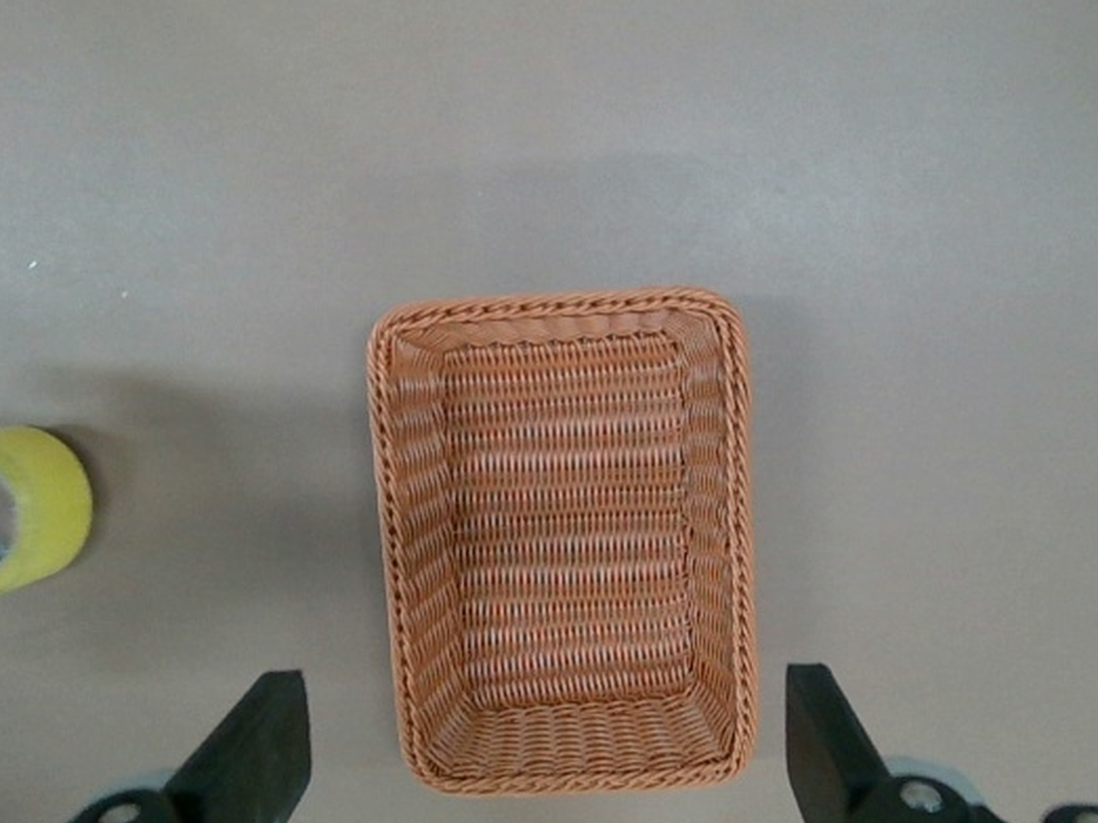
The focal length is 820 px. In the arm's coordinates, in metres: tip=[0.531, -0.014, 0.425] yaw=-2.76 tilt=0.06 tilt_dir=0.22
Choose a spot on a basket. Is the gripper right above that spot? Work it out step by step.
Basket: pixel (561, 439)
Going straight down, the gripper lands at: (614, 407)
Gap right in the image ≈ -0.038 m
Gap up in the image ≈ -0.022 m
Image right, in the arm's axes = (cos(yaw), sin(yaw)) = (cos(-2.76), sin(-2.76)) = (-0.928, -0.372)
Image up, in the arm's axes = (-sin(yaw), cos(yaw)) = (0.372, -0.928)
Move = gap right × image right + gap up × image up = -0.038 × (-0.928, -0.372) + (-0.022) × (0.372, -0.928) = (0.027, 0.035) m
New position = tip + move = (0.531, -0.014) + (0.027, 0.035) = (0.558, 0.021) m
Distance to move = √(0.027² + 0.035²) = 0.044 m
Lined up (within 0.02 m)? 0.044 ≥ 0.02, so no
